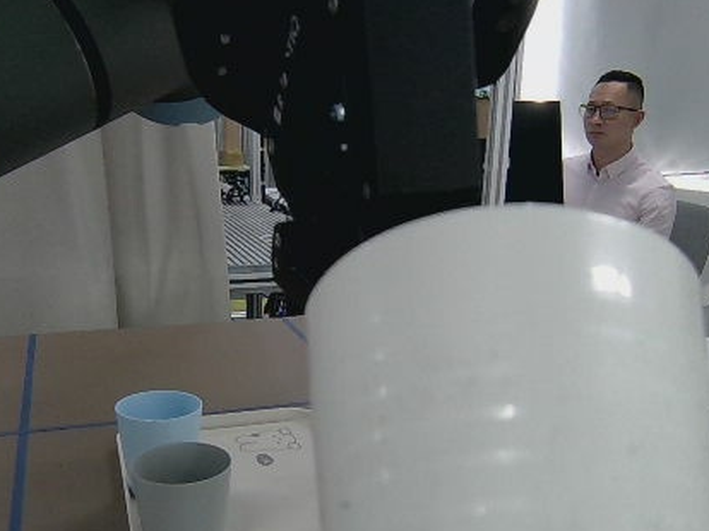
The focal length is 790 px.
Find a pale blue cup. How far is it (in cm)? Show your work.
Location: (160, 417)
Edge pixels: (120, 434), (201, 417)
Size in the image = sqrt((201 - 120)^2 + (434 - 417)^2) = 83 px
True size ≈ 7.2 cm
Distance = focal length * true size / size in the image = 790 * 7.2 / 83 = 68.5 cm
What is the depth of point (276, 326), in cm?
129.6
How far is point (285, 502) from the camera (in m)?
0.72
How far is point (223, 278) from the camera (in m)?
1.88
